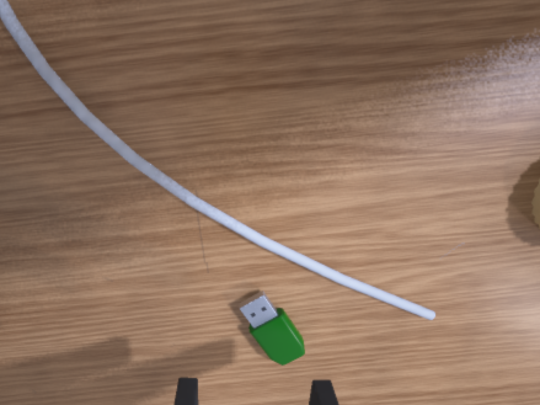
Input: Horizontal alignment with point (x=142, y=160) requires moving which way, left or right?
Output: Left.
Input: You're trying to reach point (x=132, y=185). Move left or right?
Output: Left.
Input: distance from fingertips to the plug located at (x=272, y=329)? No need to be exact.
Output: Approximately 3 centimeters.
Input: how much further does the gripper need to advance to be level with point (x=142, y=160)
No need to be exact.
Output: Approximately 4 centimeters.
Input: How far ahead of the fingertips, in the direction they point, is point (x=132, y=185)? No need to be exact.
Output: Approximately 4 centimeters.
